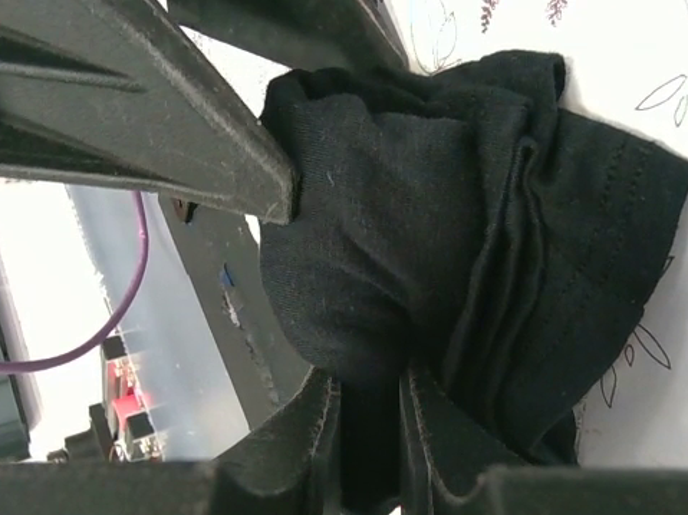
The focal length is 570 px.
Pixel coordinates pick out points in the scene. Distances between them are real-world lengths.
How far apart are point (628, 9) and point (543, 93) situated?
0.80 inches

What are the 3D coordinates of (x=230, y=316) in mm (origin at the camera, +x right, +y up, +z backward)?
(-65, -34, -329)

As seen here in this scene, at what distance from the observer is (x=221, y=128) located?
0.107m

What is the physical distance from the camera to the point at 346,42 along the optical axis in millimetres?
153

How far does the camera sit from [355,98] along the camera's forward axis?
0.392ft

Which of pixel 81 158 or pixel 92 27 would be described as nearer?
pixel 92 27

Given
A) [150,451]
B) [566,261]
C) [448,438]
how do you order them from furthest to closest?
[150,451] → [566,261] → [448,438]

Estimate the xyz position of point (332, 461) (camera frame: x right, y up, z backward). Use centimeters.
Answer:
(-0.2, -3.0, -8.2)

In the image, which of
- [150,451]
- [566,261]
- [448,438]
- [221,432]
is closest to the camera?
[448,438]

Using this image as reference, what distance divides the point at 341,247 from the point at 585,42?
0.204 feet

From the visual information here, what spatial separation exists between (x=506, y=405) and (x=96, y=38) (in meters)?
0.107

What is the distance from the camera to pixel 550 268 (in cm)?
11.1

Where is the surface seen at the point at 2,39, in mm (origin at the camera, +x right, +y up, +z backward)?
(-64, 41, -111)

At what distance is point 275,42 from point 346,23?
0.079 ft

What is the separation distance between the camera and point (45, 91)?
11.7 centimetres

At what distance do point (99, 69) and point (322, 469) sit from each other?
82 mm

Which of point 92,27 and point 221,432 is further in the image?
point 221,432

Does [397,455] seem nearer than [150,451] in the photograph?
Yes

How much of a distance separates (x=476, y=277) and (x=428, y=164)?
25 millimetres

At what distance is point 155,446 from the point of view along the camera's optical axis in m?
0.690

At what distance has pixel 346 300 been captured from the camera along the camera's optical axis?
0.387 feet

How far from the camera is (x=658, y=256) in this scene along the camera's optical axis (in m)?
0.100

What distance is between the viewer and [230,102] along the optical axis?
0.107 metres
